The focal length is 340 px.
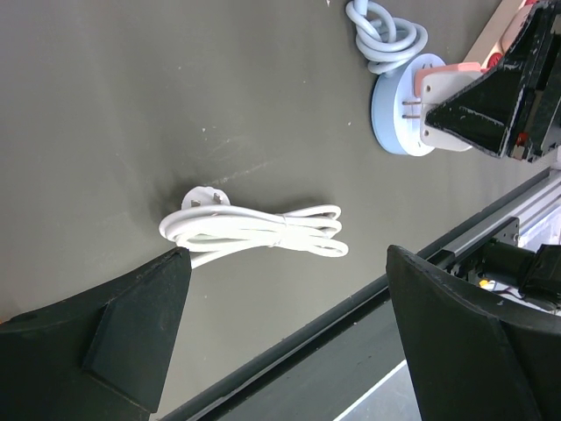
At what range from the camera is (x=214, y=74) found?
25.2 cm

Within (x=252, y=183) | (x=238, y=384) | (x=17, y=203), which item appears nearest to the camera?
(x=17, y=203)

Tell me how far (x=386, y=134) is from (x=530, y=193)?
438mm

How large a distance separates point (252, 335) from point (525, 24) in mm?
322

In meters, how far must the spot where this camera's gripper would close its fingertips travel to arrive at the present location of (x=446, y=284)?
0.069

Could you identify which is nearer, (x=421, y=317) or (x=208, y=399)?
(x=421, y=317)

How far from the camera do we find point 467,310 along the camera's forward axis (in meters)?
0.081

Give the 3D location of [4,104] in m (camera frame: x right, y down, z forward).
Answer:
(-0.158, -0.060, 0.191)

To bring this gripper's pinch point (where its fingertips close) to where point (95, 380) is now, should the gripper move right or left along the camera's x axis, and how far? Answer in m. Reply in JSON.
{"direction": "left", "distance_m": 0.044}

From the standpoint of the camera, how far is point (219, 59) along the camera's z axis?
0.251 meters

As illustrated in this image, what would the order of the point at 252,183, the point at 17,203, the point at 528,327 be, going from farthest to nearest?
the point at 252,183
the point at 17,203
the point at 528,327

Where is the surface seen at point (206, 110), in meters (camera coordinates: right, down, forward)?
(-0.059, -0.075, 0.255)

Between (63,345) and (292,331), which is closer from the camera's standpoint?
(63,345)

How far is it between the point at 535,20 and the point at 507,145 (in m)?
0.079

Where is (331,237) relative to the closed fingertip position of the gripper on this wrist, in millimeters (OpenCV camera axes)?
(48, 8, 211)

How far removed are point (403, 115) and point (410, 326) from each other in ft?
0.853

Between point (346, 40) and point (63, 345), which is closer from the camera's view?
point (63, 345)

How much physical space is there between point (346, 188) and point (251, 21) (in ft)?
0.585

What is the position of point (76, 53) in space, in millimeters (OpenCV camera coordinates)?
(-125, -95, 204)

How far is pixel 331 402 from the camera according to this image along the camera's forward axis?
42.1 centimetres

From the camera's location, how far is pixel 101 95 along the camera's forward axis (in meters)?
0.216

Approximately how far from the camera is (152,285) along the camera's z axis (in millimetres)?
109

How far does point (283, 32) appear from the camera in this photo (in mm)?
274

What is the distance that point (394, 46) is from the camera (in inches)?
11.57

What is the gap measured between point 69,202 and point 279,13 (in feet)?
0.681

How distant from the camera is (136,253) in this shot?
9.92 inches

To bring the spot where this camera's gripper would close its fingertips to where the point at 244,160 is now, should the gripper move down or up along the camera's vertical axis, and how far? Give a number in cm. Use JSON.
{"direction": "up", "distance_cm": 6.1}
